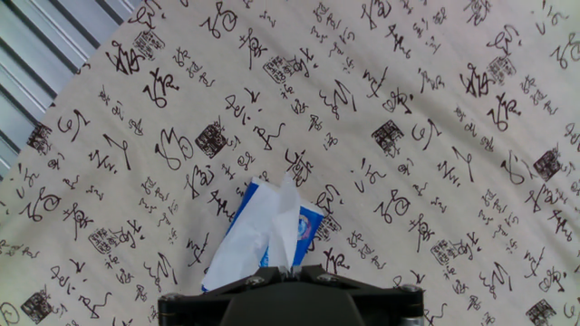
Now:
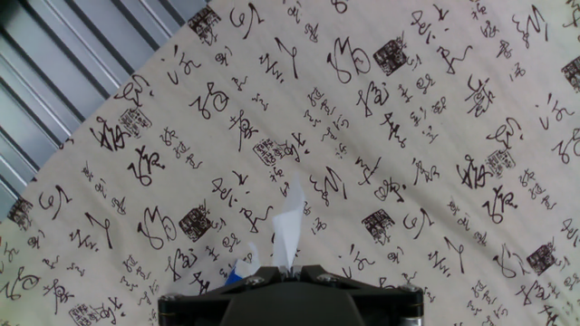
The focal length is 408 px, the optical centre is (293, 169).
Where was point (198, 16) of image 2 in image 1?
out of view
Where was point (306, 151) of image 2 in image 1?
[315, 65]
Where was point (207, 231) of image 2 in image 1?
[223, 148]
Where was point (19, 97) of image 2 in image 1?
[36, 26]
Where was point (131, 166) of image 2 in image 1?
[146, 88]
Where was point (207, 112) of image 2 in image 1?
[217, 32]
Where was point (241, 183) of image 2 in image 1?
[253, 100]
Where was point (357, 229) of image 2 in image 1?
[367, 143]
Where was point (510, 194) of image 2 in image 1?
[513, 101]
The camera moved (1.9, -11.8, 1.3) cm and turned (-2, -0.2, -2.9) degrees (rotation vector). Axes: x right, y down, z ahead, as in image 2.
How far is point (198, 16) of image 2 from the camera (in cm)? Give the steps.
Same point in image 1: out of view, so can't triangulate
Estimated depth ≈ 45.2 cm
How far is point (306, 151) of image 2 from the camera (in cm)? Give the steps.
Same point in image 1: (315, 65)
Lens distortion: small
With the camera's turn undone = (315, 65) rotated by (2, 0.2, 2.9) degrees = (322, 51)
Parallax in y = 51 - 151 = -100 px
Pixels from centre = 51 - 169 = -118 px
Depth = (focal length · move down - pixels from centre · move ahead) / parallax = (408 · (-11.8) - (-118) · 1.3) / (-100) = (-4814.4 - (-153.4)) / (-100) = -4661 / (-100) = 46.6 cm
